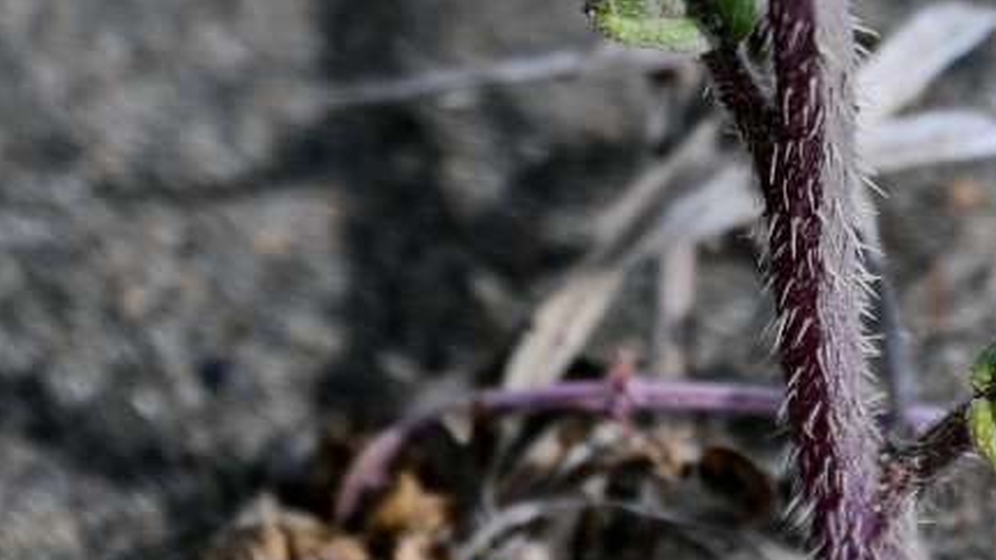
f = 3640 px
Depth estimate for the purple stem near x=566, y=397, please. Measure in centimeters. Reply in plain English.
Around 32.0 centimeters.

